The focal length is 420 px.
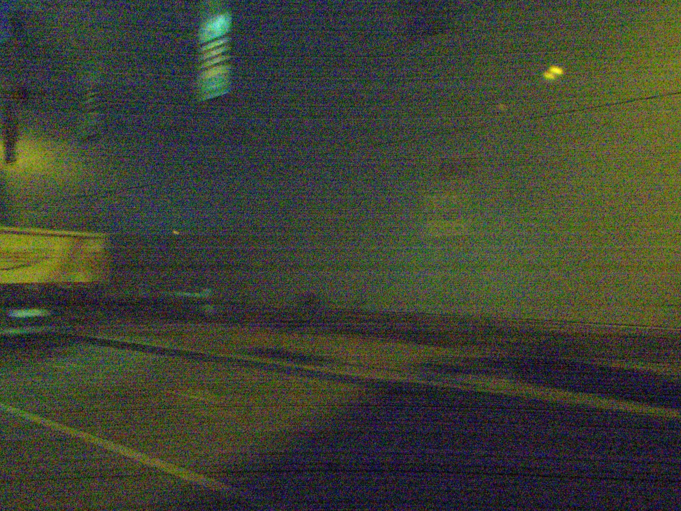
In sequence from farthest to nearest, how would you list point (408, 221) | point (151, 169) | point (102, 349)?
point (151, 169) → point (408, 221) → point (102, 349)

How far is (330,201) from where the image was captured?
10514mm

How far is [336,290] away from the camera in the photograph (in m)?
10.4

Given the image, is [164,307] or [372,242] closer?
[372,242]

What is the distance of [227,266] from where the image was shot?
12.4 metres

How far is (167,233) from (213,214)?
7.35 feet

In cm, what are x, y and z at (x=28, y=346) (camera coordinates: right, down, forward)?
(-606, 170, 803)

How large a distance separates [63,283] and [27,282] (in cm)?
57

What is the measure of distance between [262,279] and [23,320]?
18.0 ft

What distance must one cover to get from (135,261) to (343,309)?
8.58 m

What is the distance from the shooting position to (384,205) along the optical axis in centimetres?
973

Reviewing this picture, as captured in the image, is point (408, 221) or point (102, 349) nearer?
point (102, 349)

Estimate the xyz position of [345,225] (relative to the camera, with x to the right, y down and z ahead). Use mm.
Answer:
(139, -707, 10260)

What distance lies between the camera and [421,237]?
30.5ft

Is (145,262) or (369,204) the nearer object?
(369,204)

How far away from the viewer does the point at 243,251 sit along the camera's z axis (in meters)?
12.0

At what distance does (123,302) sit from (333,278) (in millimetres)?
7923

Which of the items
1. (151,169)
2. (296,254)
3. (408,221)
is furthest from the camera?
(151,169)

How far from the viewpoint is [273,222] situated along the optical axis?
11.4 metres

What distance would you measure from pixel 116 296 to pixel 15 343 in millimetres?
6709

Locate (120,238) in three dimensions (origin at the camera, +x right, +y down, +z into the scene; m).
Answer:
(-8.04, -0.58, 15.18)

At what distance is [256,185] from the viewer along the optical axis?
11.8m

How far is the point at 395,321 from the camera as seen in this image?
908 centimetres
